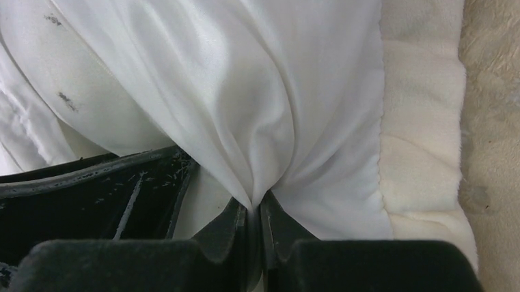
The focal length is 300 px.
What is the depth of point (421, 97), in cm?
14.8
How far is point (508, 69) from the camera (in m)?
0.143
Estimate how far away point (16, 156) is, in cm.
19.5
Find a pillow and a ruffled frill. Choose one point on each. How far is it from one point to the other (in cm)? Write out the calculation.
Pillow: pixel (52, 63), depth ≈ 16.6 cm
Ruffled frill: pixel (418, 117), depth ≈ 14.9 cm
Offset in the image plane ≈ 20.0 cm
Depth offset = 16.6 - 14.9 = 1.7 cm
Total distance = √(offset in the image plane² + depth offset²) = √(20.0² + 1.7²) = 20.1 cm
